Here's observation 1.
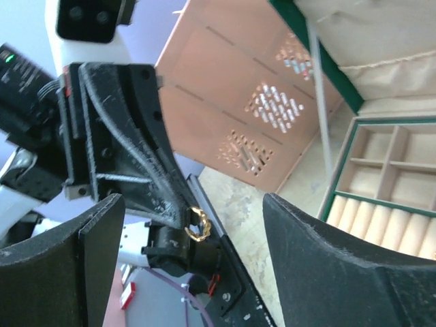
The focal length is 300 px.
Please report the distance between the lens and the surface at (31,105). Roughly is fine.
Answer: approx. 24 centimeters
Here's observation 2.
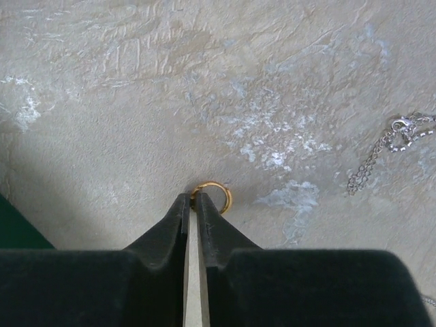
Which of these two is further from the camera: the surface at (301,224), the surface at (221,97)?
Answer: the surface at (301,224)
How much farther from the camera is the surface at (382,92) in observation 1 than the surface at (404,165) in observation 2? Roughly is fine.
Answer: 17 centimeters
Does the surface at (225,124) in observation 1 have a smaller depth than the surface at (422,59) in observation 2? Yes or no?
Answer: no
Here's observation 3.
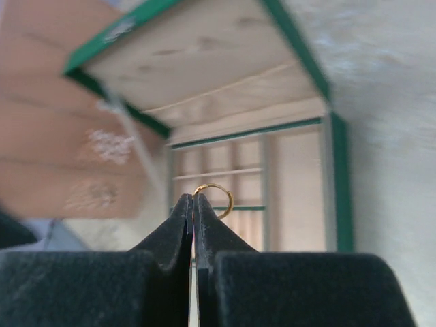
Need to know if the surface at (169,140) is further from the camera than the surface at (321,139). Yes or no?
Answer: yes
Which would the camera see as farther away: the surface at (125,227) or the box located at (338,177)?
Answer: the surface at (125,227)
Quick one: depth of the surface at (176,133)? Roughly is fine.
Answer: approx. 42 centimeters
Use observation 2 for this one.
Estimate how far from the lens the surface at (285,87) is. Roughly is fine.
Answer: approx. 14 centimeters
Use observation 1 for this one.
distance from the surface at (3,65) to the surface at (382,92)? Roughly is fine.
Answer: approx. 36 centimeters
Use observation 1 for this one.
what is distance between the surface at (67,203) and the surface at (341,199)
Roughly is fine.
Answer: approx. 63 centimeters
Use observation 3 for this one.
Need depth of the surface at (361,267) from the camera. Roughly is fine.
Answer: approx. 3 centimeters
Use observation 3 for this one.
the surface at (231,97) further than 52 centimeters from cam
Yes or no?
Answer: no
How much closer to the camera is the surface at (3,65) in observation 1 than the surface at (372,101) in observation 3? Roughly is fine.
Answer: 11 centimeters
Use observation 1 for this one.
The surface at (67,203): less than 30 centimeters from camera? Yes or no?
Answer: no
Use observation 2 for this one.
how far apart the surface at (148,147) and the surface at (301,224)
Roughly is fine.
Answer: approx. 9 centimeters
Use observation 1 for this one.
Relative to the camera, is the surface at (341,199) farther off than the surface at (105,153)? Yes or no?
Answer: yes
